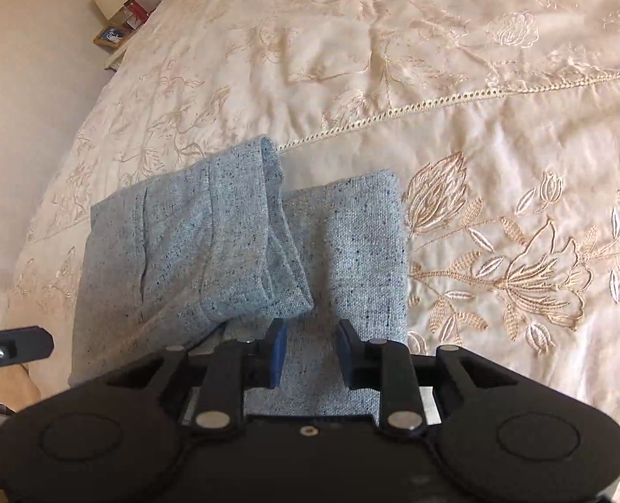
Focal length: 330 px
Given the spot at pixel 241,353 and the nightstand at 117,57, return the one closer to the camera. spot at pixel 241,353
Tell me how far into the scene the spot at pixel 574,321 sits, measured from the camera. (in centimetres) 12.3
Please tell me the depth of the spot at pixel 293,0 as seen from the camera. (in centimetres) 37.9
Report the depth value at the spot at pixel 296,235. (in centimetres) 18.5
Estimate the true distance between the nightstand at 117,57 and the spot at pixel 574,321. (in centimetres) 218.0
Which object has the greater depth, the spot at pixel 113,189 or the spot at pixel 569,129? spot at pixel 113,189
